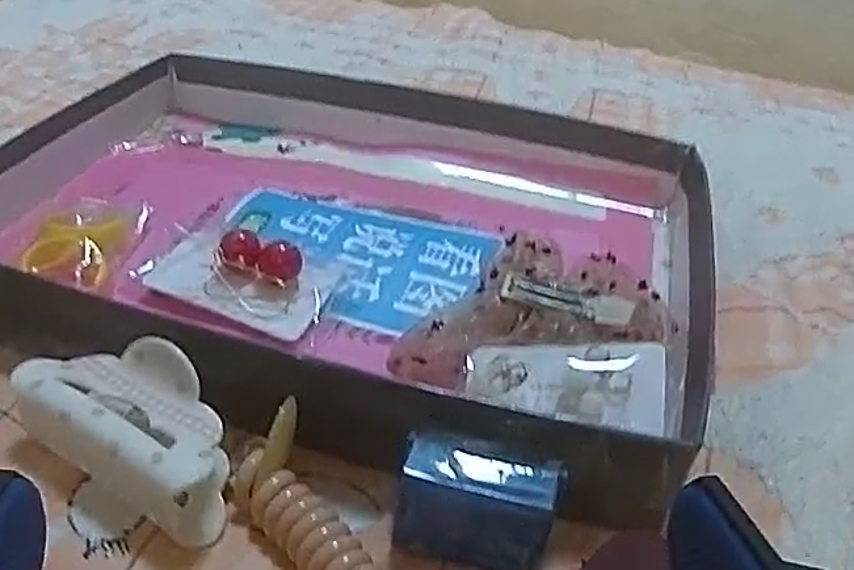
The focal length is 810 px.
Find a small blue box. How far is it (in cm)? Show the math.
Pixel: (478, 506)
Edges: (397, 485), (552, 524)
Span in the image = sqrt((552 - 397)^2 + (524 - 485)^2) = 160 px
Physical span ≈ 4.2 cm
Distance = focal length * physical span / span in the image = 810 * 4.2 / 160 = 21.3 cm
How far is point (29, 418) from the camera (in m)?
0.225
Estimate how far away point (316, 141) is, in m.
0.445
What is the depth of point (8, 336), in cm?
27.7
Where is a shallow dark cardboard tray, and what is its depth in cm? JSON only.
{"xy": [361, 418], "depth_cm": 23.3}
